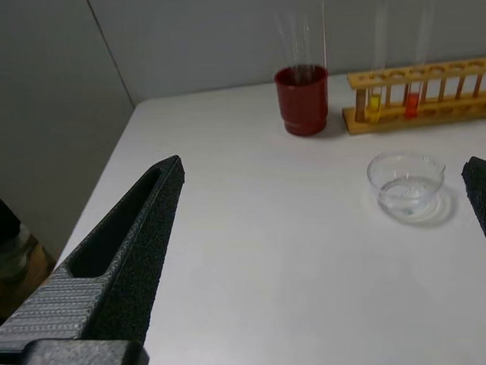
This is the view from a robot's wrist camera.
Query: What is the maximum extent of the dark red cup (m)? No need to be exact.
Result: roughly 0.11 m
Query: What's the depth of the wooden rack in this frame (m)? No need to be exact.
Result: roughly 0.56 m
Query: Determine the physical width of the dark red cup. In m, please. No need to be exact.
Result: roughly 0.07 m
